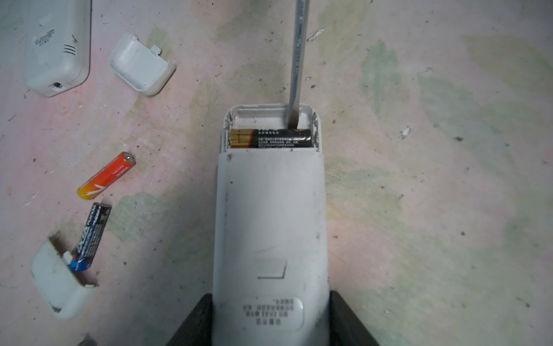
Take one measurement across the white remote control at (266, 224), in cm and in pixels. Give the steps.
Physical size ~ 5.1 cm
Opposite edges: (215, 224), (326, 225)
Size in the image = sqrt((326 - 215)**2 + (225 - 224)**2) = 111 px
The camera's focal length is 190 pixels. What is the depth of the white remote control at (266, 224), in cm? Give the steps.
Depth = focal length * physical size / size in the image = 190 * 5.1 / 111 = 8.7 cm
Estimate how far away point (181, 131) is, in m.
0.136
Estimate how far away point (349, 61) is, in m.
0.116
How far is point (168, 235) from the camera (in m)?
0.126
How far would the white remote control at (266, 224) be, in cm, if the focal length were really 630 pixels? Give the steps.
Depth = focal length * physical size / size in the image = 630 * 5.1 / 111 = 28.9 cm
